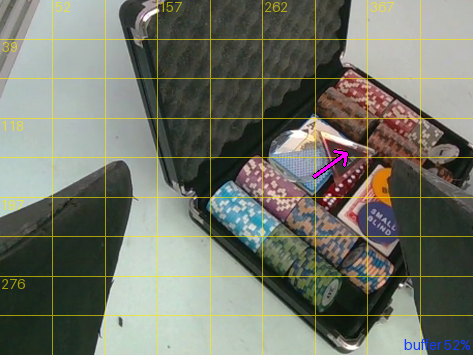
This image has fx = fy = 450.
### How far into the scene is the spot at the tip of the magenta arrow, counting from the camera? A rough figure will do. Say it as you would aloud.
Five hundred ten millimetres.

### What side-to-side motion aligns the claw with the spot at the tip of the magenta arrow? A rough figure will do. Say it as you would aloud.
Right: ninety-six millimetres.

